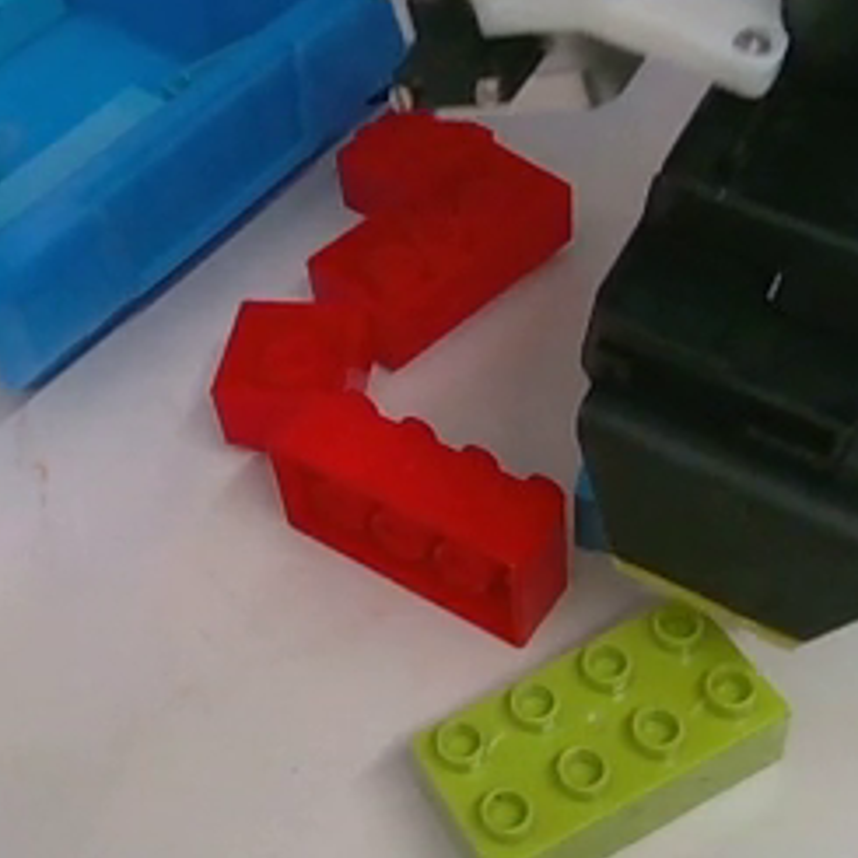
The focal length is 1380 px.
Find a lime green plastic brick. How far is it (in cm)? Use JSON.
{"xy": [597, 747], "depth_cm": 25.0}
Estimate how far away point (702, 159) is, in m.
0.21
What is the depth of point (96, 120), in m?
0.39
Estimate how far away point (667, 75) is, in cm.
40.8
